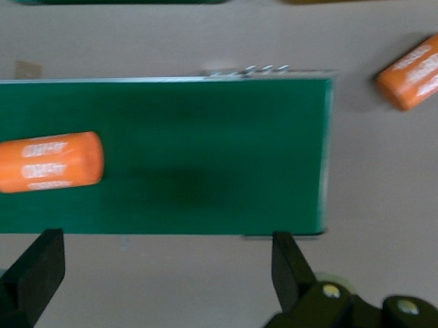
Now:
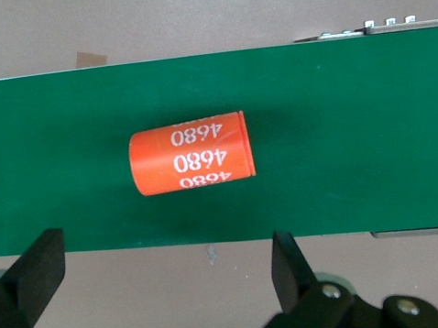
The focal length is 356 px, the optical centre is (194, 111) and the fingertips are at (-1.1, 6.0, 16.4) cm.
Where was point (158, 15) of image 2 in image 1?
[89, 36]
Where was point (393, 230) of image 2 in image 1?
[256, 235]
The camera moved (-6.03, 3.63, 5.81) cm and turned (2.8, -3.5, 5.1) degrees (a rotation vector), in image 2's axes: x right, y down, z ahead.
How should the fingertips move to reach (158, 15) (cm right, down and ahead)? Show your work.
In image 1: (89, 36)
Lens distortion: small
Without the rotation = (89, 36) rotated by (-2.8, 3.5, -5.1) degrees = (108, 63)
Disparity in x = 108 - 158 = -50 px
Pixels from centre = 108 - 194 = -86 px
Depth = (focal length * move right - pixels from centre * move ahead) / disparity = (356 * (-6.03) - (-86) * 5.81) / (-50) = (-2146.68 - (-499.66)) / (-50) = -1647.02 / (-50) = 32.9 cm
Right of the camera = (x - centre x) * depth / focal length = (158 - 194) * 32.9 / 356 = -3.3 cm
Down from the camera = (y - centre y) * depth / focal length = (15 - 111) * 32.9 / 356 = -8.9 cm
Offset = (right, down, depth) - fingertips = (-3.3, -8.9, 32.9) - (-1.1, 6.0, 16.4) = (-2.2, -14.9, 16.5) cm
If I closed now, would that point be between the fingertips? no
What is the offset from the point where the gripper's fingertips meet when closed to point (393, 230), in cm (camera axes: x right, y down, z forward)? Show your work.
In image 1: (256, 235)
Lens distortion: small
Without the rotation = (256, 235) rotated by (-2.8, 3.5, -5.1) degrees = (292, 249)
Disparity in x = 292 - 393 = -101 px
Pixels from centre = 292 - 194 = 98 px
Depth = (focal length * move right - pixels from centre * move ahead) / disparity = (356 * (-6.03) - 98 * 5.81) / (-101) = (-2146.68 - 569.38) / (-101) = -2716.06 / (-101) = 26.9 cm
Right of the camera: about 15.2 cm
Down from the camera: about 9.1 cm
Offset = (right, down, depth) - fingertips = (15.2, 9.1, 26.9) - (-1.1, 6.0, 16.4) = (16.3, 3.1, 10.5) cm
If I closed now, would that point be between the fingertips? no
